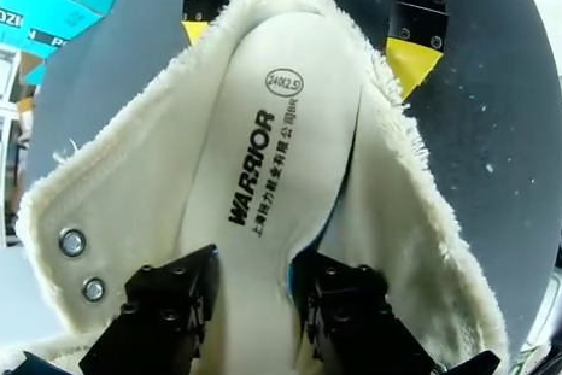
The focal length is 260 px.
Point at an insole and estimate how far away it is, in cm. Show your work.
Location: (280, 132)
Edge pixels: (193, 183), (327, 219)
Size in pixels = sqrt((327 - 193)^2 + (219 - 183)^2) = 139 px
True size ≈ 5.7 cm
Distance = focal length * true size / size in pixels = 260 * 5.7 / 139 = 10.7 cm
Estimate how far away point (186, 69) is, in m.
0.089
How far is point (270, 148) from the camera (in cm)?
10.1
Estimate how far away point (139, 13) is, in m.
0.207
